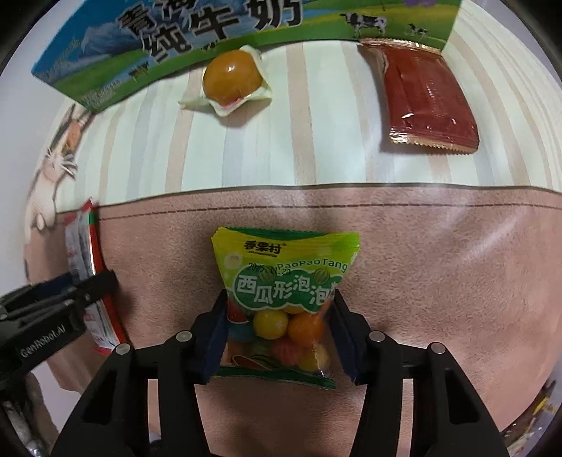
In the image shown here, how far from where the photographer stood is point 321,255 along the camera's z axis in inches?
3.38

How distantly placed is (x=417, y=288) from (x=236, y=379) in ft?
0.379

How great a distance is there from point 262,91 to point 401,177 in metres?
0.092

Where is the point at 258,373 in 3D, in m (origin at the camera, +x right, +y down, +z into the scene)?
(-0.009, 0.068, 0.094)

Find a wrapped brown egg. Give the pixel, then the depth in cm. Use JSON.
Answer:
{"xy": [232, 76], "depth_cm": 9.6}

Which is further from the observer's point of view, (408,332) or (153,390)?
(153,390)

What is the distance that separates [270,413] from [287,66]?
0.751 ft

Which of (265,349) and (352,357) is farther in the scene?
(265,349)

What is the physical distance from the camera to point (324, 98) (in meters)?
0.105

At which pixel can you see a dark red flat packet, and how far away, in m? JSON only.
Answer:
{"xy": [425, 91], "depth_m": 0.083}

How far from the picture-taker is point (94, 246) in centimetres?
13.0

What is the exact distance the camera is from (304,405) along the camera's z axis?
10.3 centimetres

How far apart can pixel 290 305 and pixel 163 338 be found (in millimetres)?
102

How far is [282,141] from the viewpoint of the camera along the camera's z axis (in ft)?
0.352

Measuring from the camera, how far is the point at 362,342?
0.231 feet

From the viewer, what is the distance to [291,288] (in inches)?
3.47

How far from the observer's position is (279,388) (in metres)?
0.107

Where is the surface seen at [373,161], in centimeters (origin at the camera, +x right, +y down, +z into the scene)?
(4.9, -3.9, 9.7)
